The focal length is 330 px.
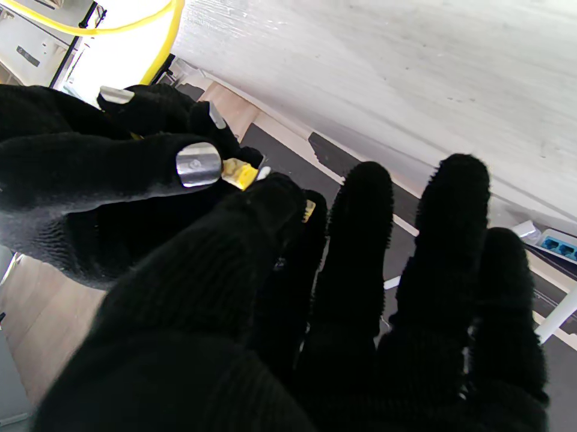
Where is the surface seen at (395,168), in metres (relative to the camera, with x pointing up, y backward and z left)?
(0.073, -0.501, -0.167)

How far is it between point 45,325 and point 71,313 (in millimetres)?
101

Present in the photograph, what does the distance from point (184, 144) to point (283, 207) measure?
0.044 meters

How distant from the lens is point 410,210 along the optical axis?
58.2 cm

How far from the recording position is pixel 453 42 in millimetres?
151

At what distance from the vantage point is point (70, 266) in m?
0.144

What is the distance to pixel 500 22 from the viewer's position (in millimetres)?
123

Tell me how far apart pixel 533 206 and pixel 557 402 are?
1.190 feet

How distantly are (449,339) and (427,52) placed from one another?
0.150m

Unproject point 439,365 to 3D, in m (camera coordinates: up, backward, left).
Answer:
(-0.041, -0.087, -0.042)

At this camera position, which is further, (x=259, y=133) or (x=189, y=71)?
(x=189, y=71)

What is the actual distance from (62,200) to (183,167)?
38 mm

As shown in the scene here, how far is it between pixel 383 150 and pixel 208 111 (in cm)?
31.9

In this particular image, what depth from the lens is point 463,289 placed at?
0.093 metres

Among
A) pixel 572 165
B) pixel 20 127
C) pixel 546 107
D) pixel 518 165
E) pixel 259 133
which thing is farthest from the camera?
pixel 259 133

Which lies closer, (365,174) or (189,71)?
(365,174)

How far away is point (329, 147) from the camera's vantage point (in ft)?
2.229

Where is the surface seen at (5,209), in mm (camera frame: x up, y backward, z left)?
(2, -107, 88)

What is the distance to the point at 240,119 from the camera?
810 mm

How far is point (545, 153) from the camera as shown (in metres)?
0.191

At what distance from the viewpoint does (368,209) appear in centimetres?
10.5

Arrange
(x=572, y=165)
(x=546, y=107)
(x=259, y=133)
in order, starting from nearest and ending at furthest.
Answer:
(x=546, y=107) < (x=572, y=165) < (x=259, y=133)

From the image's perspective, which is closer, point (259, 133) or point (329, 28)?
point (329, 28)
